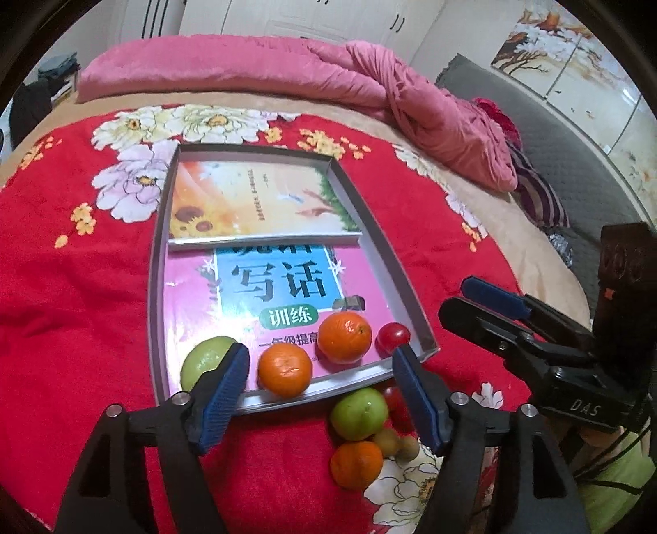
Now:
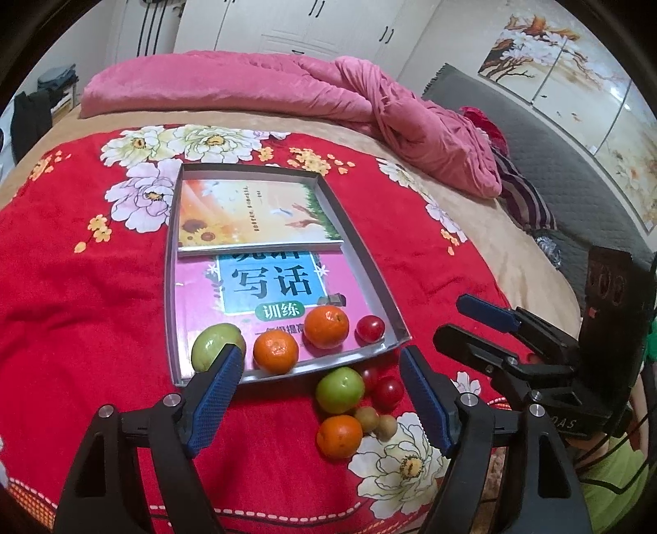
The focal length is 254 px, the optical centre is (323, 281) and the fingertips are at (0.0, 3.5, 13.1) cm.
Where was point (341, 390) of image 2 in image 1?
[363, 416]
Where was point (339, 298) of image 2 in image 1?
[358, 301]
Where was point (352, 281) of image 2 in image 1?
[371, 281]
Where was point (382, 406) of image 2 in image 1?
[402, 426]
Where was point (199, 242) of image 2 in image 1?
[194, 234]
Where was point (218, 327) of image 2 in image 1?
[212, 342]
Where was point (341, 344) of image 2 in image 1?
[361, 358]
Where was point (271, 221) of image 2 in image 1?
[279, 209]
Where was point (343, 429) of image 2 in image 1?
[362, 457]
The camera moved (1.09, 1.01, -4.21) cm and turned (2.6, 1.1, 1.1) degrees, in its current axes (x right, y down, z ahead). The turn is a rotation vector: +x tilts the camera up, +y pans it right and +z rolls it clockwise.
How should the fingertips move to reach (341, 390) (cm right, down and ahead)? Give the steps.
Same point in image 1: (363, 416)
Lens distortion: too large to triangulate
Depth ≈ 19.1 cm
Right of the camera ≈ 1.5 cm
Down from the camera ≈ 8.7 cm
From the fingertips = (right, down, depth) − fingertips = (1.5, 8.7, 19.1) − (0.0, 3.5, 13.1) = (1.5, 5.2, 6.0) cm
Between the fingers? no
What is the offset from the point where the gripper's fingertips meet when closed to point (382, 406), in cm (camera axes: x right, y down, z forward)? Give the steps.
Same point in image 1: (402, 426)
Lens distortion: too large to triangulate
Depth ≈ 23.0 cm
Right of the camera ≈ 5.9 cm
Down from the camera ≈ 12.7 cm
From the fingertips = (right, down, depth) − fingertips = (5.9, 12.7, 23.0) − (0.0, 3.5, 13.1) = (5.9, 9.2, 9.9) cm
Between the fingers? no
